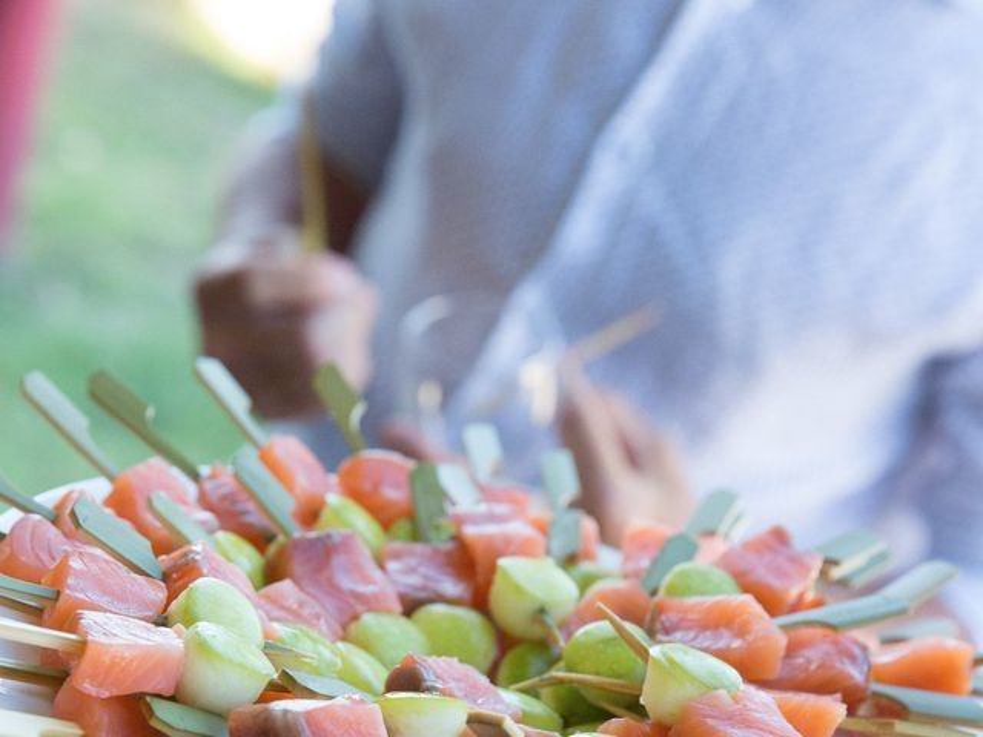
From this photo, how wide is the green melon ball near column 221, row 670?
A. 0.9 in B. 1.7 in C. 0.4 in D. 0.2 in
A.
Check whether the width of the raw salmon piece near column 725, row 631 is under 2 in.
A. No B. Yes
B.
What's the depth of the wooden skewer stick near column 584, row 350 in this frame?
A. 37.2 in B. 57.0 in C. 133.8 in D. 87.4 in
A.
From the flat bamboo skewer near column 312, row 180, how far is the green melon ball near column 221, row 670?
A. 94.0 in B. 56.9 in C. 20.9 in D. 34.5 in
C.
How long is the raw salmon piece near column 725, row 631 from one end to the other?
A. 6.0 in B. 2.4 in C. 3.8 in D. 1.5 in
D.
